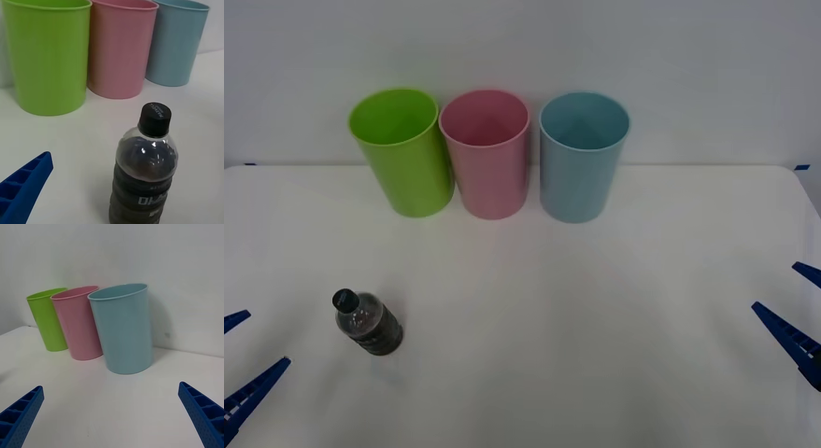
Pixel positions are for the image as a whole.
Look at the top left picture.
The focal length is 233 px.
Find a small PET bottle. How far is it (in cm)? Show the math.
Pixel: (143, 176)
Endpoints: (114, 167), (173, 175)
Size in pixels = √((173 − 114)² + (175 − 167)²) = 60 px
Real size ≈ 6.5 cm
Depth = focal length × real size ÷ size in pixels = 233 × 6.5 ÷ 60 = 25.2 cm
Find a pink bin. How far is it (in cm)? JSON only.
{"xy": [120, 46], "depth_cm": 51.0}
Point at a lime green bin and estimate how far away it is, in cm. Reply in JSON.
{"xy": [46, 51], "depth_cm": 41.5}
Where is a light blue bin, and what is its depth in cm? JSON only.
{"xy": [175, 41], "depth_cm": 60.9}
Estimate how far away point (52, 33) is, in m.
0.40
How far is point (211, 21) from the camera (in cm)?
90.1
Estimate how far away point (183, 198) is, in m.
0.36
